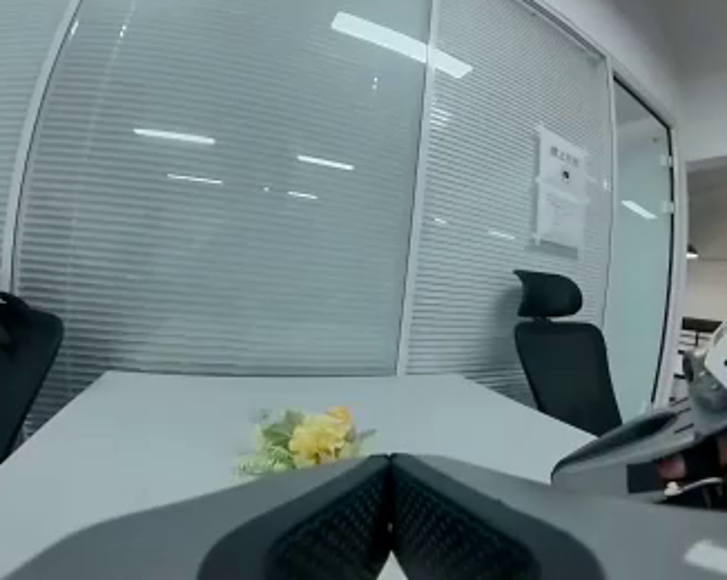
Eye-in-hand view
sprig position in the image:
<297, 440>
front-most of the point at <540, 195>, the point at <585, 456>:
The point at <585, 456>
